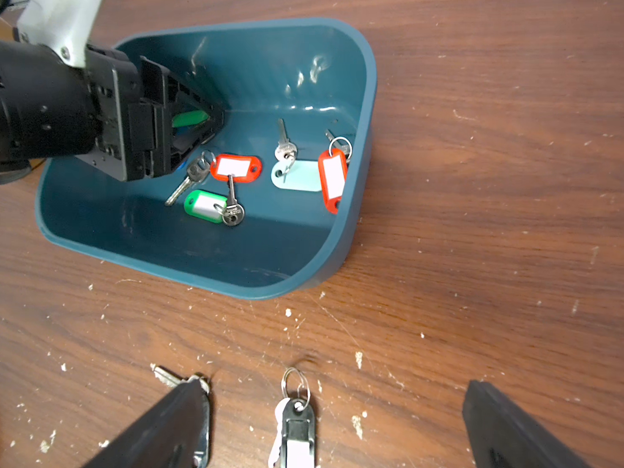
**hey, in this photo is the green-tagged key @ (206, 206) on the left or right side of the red tag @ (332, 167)?**
left

**Considering only up and down in the image, which one takes the gripper away from the red tag?**
down

**Say the robot moves its gripper 0.3 meters forward in the direction it's pointing. Would the fingertips end up past where they'd be level with the red tag?**
yes

